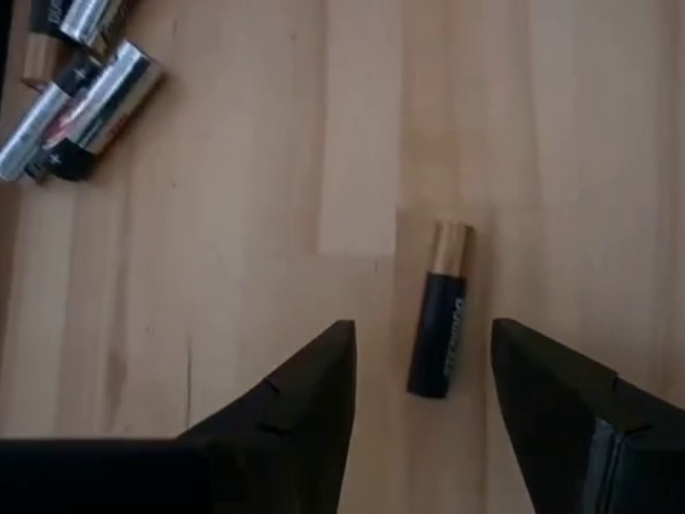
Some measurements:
From the viewpoint of this photo, the surface at (84, 100) is 0.152 meters away.
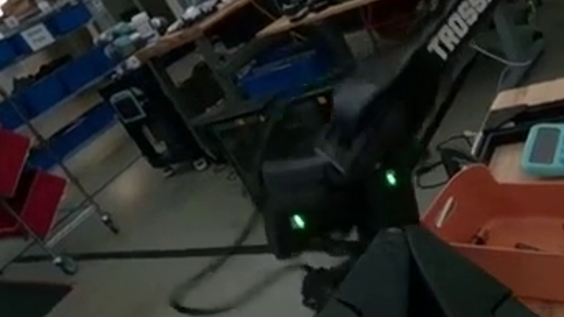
From the viewpoint of this photo, the surface at (231, 171) is 3.827 meters away.
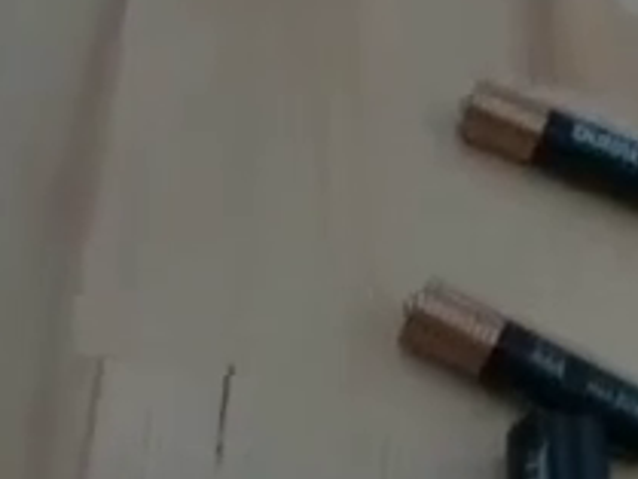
From the viewpoint of this photo, the surface at (254, 282) is 0.146 meters away.
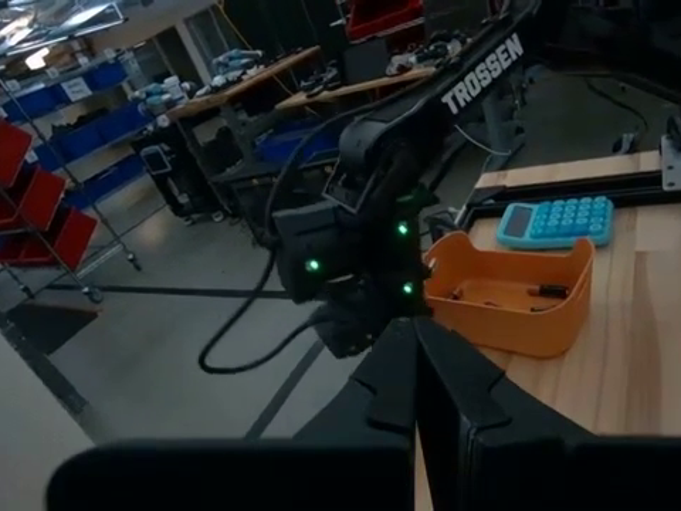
From the viewpoint of this photo, the surface at (309, 383) is 1.880 meters away.
